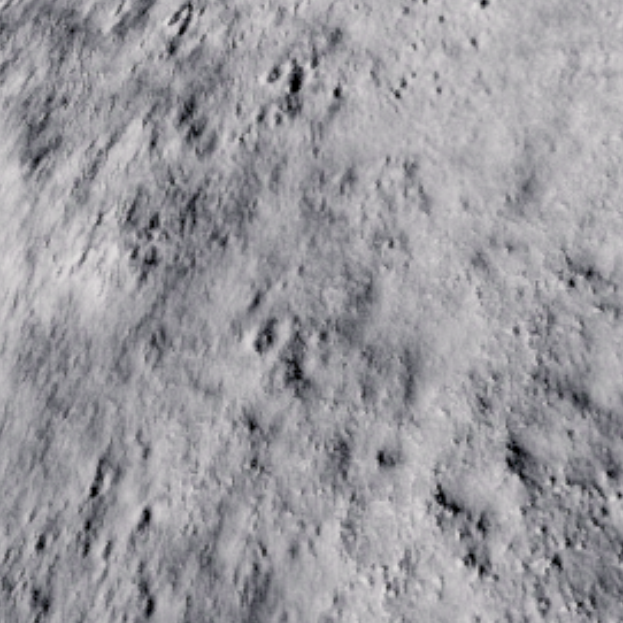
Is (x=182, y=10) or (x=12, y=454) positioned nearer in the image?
(x=12, y=454)

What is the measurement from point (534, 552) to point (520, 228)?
18.6ft

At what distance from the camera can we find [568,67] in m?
13.8

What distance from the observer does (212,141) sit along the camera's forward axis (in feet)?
62.6

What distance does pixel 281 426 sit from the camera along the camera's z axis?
11846 millimetres

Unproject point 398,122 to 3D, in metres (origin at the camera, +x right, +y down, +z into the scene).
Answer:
(1.93, -3.89, 15.50)

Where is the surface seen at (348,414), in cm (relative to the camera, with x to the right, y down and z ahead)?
(63, 161, 1128)

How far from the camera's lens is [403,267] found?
42.0 feet

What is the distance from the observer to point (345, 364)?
12.0m

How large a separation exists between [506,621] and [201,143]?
14520 millimetres

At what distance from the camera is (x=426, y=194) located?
13.7 meters

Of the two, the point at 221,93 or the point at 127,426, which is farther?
the point at 221,93

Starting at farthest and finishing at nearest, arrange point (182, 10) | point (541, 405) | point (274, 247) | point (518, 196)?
point (182, 10) > point (274, 247) > point (518, 196) > point (541, 405)

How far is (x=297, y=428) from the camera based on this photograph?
1163cm

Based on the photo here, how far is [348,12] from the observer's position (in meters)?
19.6

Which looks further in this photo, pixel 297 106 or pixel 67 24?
pixel 67 24

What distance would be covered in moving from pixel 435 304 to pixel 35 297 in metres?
10.8

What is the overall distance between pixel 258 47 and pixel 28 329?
377 inches

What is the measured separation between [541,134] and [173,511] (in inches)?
355

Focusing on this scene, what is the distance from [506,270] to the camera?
1150cm

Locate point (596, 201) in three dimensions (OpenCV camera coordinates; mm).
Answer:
(4635, -1778, 11381)

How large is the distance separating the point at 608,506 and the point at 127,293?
11.6 meters

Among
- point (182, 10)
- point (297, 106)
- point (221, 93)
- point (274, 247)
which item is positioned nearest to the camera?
point (274, 247)
